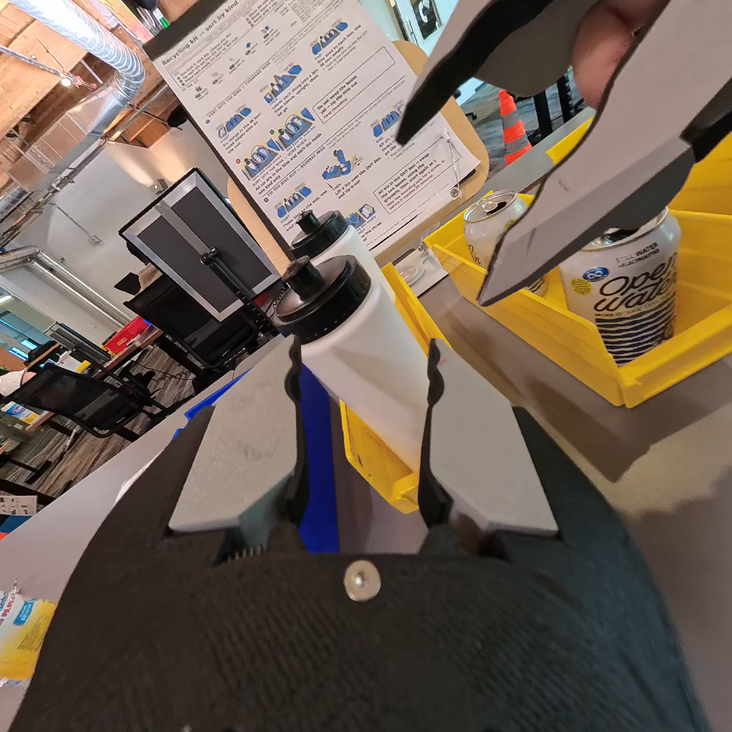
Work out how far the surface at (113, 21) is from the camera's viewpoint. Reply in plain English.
Roughly 339.5 cm.

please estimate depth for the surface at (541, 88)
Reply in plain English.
That's 14.6 cm.

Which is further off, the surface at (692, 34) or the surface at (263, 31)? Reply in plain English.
The farther one is the surface at (263, 31).

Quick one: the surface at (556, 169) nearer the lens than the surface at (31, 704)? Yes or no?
No.

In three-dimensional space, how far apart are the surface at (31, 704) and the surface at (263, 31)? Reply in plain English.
Looks like 67.8 cm.

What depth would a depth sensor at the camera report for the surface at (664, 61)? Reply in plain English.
7.2 cm, roughly.

